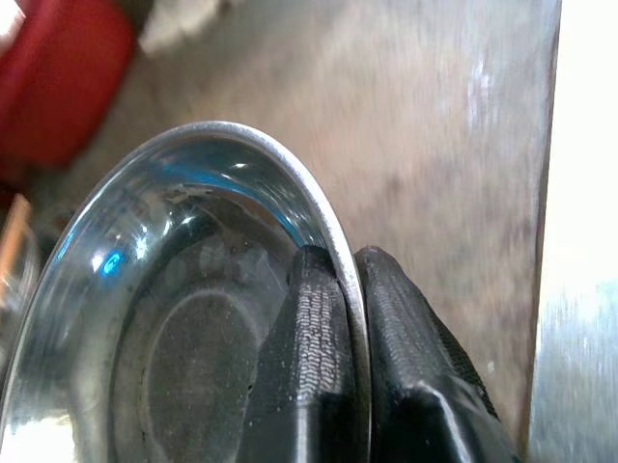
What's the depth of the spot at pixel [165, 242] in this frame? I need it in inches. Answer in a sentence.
The camera is separated from the spot at pixel [165, 242] by 6.6 inches.
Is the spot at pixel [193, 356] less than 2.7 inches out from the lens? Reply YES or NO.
NO.
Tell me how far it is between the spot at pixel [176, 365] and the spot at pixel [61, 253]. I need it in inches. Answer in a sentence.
The segment joining the spot at pixel [176, 365] and the spot at pixel [61, 253] has a length of 2.7 inches.
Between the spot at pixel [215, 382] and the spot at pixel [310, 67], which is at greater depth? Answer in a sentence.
In terms of distance to the camera, between the spot at pixel [215, 382] and the spot at pixel [310, 67] the larger belongs to the spot at pixel [310, 67].
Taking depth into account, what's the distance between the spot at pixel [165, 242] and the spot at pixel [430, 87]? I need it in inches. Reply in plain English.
Straight-line distance, the spot at pixel [165, 242] to the spot at pixel [430, 87]: 4.9 inches.
